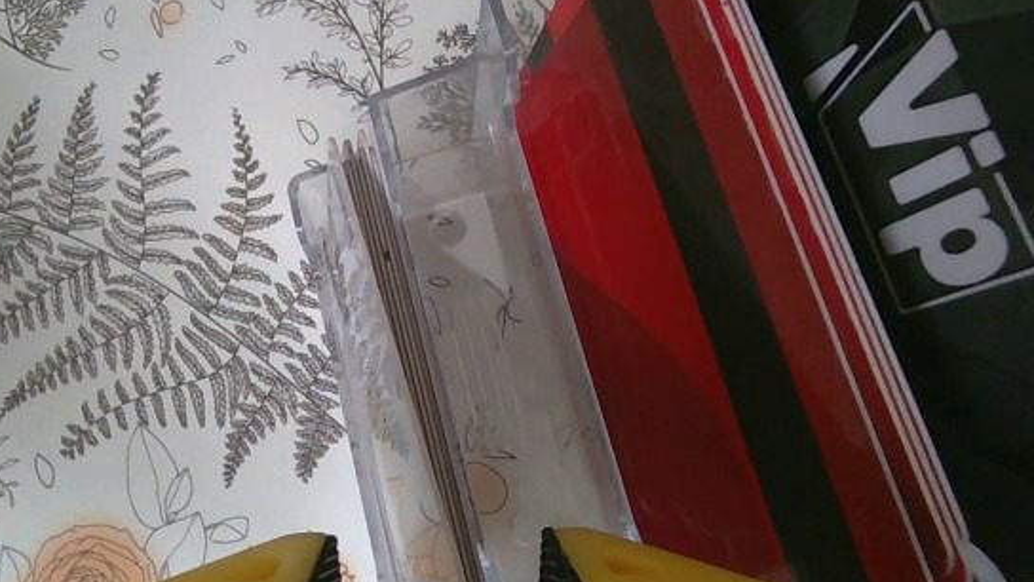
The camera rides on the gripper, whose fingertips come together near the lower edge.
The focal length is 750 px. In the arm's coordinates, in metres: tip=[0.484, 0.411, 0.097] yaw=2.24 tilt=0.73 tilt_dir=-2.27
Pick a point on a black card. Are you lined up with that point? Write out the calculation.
Black card: at (913, 149)
Spot straight below the gripper: (464, 550)
Error right in the picture: about 0.055 m
Error up in the picture: about 0.042 m
Picture right, in the arm's axes = (cos(yaw), sin(yaw)) = (cos(2.24), sin(2.24)) = (-0.620, 0.784)
Picture up, in the arm's axes = (-sin(yaw), cos(yaw)) = (-0.784, -0.620)
Move = error right * picture right + error up * picture up = 0.055 * (-0.620, 0.784) + 0.042 * (-0.784, -0.620) = (-0.067, 0.017) m
New position = tip + move = (0.484, 0.411) + (-0.067, 0.017) = (0.417, 0.428) m
Length of the move = sqrt((-0.067)^2 + 0.017^2) = 0.069 m
Lined up (within 0.02 m)? 0.069 >= 0.02, so no
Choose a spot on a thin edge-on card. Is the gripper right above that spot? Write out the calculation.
Thin edge-on card: at (417, 379)
Spot straight below the gripper: (464, 550)
Error right in the picture: about -0.006 m
Error up in the picture: about 0.026 m
Picture right, in the arm's axes = (cos(yaw), sin(yaw)) = (cos(2.24), sin(2.24)) = (-0.620, 0.784)
Picture up, in the arm's axes = (-sin(yaw), cos(yaw)) = (-0.784, -0.620)
Move = error right * picture right + error up * picture up = -0.006 * (-0.620, 0.784) + 0.026 * (-0.784, -0.620) = (-0.017, -0.021) m
New position = tip + move = (0.484, 0.411) + (-0.017, -0.021) = (0.467, 0.390) m
Length of the move = sqrt((-0.017)^2 + (-0.021)^2) = 0.027 m
Lined up (within 0.02 m)? 0.027 >= 0.02, so no
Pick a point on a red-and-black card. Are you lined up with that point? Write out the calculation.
Red-and-black card: at (675, 282)
Spot straight below the gripper: (464, 550)
Error right in the picture: about 0.032 m
Error up in the picture: about 0.034 m
Picture right, in the arm's axes = (cos(yaw), sin(yaw)) = (cos(2.24), sin(2.24)) = (-0.620, 0.784)
Picture up, in the arm's axes = (-sin(yaw), cos(yaw)) = (-0.784, -0.620)
Move = error right * picture right + error up * picture up = 0.032 * (-0.620, 0.784) + 0.034 * (-0.784, -0.620) = (-0.046, 0.004) m
New position = tip + move = (0.484, 0.411) + (-0.046, 0.004) = (0.438, 0.415) m
Length of the move = sqrt((-0.046)^2 + 0.004^2) = 0.046 m
Lined up (within 0.02 m)? 0.046 >= 0.02, so no
